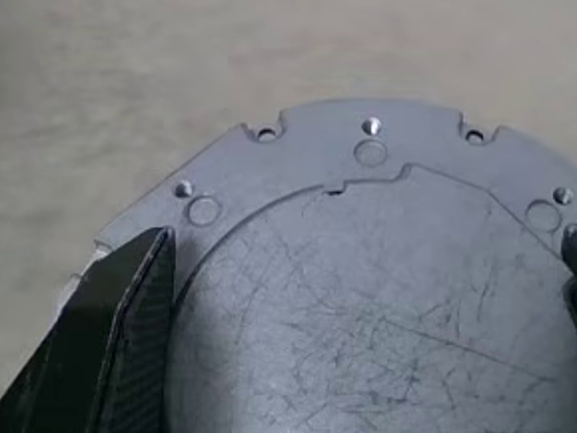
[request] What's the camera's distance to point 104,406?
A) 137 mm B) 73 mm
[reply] B
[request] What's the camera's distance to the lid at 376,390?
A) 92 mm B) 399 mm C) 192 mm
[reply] A
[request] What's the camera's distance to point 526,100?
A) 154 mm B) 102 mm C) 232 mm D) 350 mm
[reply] A
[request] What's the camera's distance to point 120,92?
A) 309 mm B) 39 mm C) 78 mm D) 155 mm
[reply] D
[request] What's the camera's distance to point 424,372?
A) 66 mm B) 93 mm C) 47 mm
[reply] B
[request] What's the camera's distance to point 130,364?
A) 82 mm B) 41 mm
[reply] A
